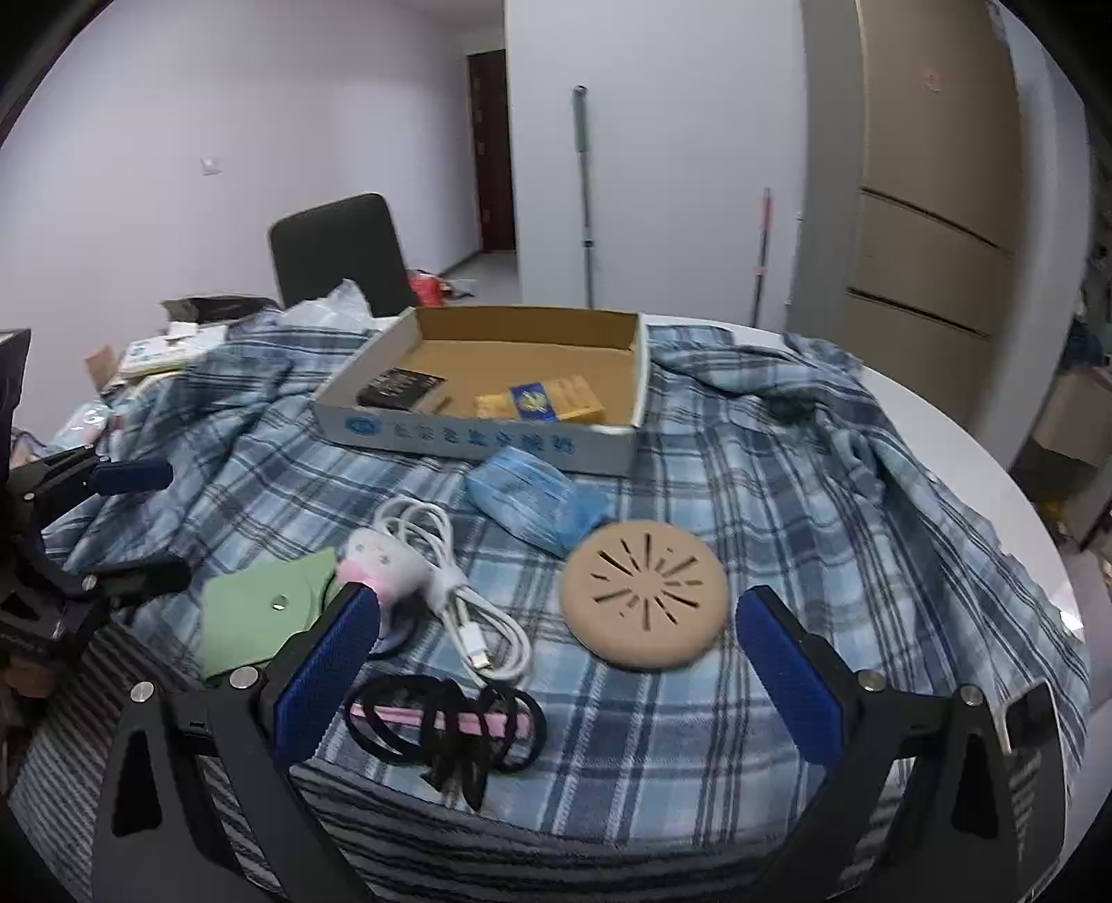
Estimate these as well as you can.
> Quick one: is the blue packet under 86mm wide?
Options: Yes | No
Yes
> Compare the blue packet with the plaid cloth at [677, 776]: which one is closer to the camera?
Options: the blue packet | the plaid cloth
the plaid cloth
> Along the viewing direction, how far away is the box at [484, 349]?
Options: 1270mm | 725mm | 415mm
415mm
